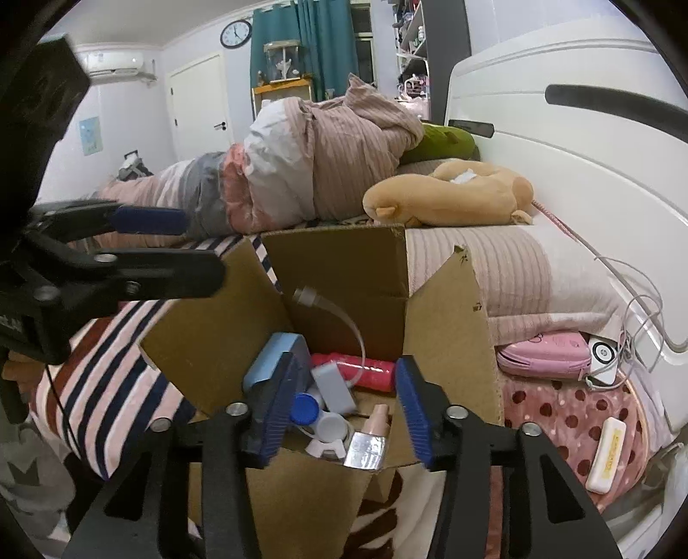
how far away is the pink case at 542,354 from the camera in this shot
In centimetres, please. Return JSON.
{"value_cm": 23.9}

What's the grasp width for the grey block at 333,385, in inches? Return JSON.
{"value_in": 1.1}

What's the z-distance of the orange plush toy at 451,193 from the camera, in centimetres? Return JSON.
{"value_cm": 40.8}

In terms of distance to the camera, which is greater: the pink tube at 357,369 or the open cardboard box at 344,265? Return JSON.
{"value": "pink tube"}

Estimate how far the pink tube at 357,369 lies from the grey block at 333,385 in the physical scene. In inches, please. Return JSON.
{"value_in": 1.4}

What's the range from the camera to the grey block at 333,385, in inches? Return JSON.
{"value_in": 9.8}

